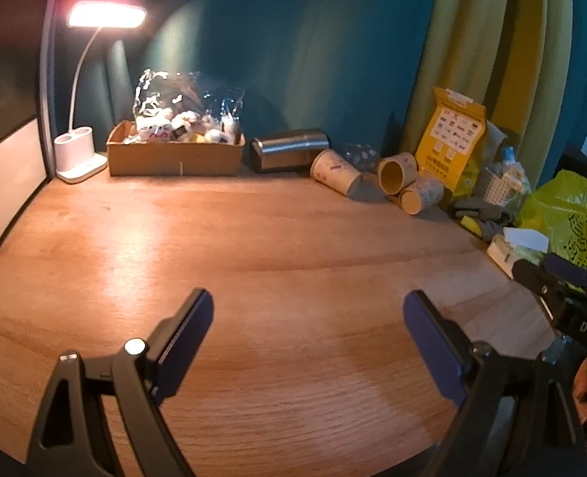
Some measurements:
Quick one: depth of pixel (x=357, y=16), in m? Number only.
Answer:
0.402
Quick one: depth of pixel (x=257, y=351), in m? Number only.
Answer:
0.224
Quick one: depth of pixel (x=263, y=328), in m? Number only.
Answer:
0.245
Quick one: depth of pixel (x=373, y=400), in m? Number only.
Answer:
0.199
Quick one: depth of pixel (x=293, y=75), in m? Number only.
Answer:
0.490
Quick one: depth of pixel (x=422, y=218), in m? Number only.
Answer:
0.487
